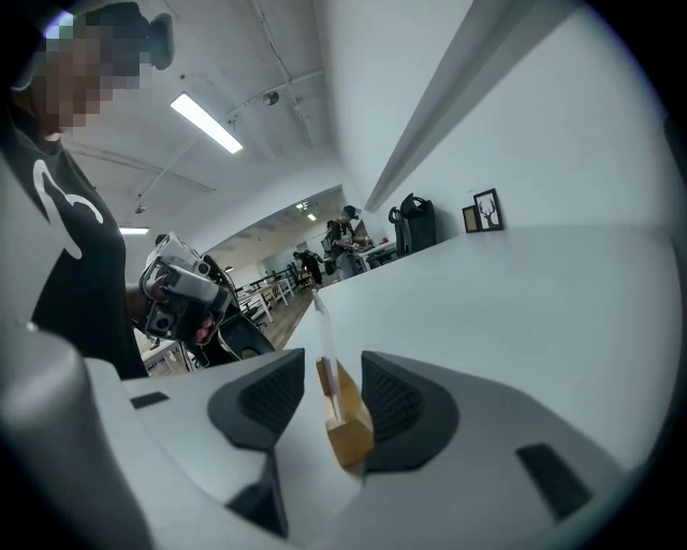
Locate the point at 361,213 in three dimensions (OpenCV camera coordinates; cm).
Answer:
(41.7, -115.9, 292.8)

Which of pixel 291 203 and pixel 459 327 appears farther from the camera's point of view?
pixel 291 203

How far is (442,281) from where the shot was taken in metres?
0.411

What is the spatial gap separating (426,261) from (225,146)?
2.572 meters

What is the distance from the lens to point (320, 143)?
268.3cm

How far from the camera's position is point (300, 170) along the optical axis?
282.4 cm

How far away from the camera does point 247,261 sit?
4.342 metres

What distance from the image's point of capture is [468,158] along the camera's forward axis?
58.0 centimetres

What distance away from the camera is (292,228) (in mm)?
4198

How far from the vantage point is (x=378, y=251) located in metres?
2.170

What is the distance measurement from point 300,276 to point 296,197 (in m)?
2.278

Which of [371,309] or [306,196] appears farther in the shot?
[306,196]

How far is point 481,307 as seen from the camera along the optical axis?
238 millimetres

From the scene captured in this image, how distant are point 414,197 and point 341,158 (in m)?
2.188

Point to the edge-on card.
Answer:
(323, 329)

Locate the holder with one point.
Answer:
[347,427]

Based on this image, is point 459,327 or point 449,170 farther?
point 449,170

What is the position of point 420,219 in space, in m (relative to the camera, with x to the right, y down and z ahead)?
(0.625, -0.427, 1.145)

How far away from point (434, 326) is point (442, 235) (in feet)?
3.742
